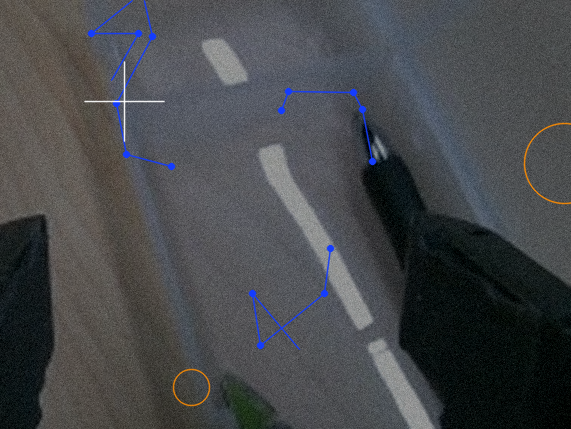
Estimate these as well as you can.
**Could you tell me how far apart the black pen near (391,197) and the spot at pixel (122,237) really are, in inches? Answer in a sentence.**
The direct distance between the black pen near (391,197) and the spot at pixel (122,237) works out to 2.6 inches.

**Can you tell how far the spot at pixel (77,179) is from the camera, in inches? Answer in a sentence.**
The z-distance from the camera to the spot at pixel (77,179) is 6.5 inches.

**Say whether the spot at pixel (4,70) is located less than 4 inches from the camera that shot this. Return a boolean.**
false

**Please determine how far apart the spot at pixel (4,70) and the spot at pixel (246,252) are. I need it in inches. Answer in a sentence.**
The spot at pixel (246,252) lies at a distance from the spot at pixel (4,70) of about 3.3 inches.

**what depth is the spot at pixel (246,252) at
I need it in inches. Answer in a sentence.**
The range from the camera to the spot at pixel (246,252) is 6.5 inches.

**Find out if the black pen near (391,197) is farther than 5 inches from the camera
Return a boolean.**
true

